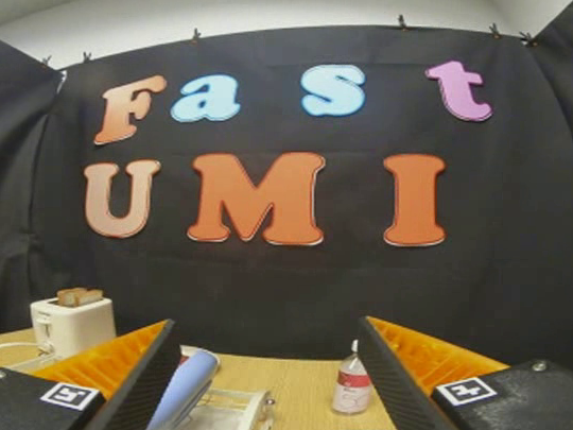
A string stretched from the white toaster at (73, 322) to the surface at (125, 82) would measure 825 mm.
In this image, the depth of the wooden tabletop at (301, 403) is roughly 547 mm.
The white toaster at (73, 322) lies at roughly 574 mm from the camera.
